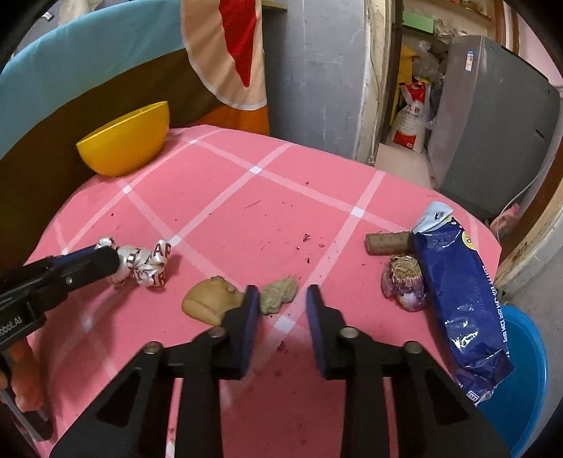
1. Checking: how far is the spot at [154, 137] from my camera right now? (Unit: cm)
Around 20.7 centimeters.
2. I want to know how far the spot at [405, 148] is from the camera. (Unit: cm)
Around 115.6 centimeters.
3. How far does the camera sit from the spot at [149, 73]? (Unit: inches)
Around 8.4 inches.
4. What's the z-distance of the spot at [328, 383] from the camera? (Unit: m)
Around 0.089 meters.
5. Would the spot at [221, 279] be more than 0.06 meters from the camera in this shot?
Yes.
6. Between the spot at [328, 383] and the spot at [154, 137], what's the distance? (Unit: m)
Around 0.284 meters.
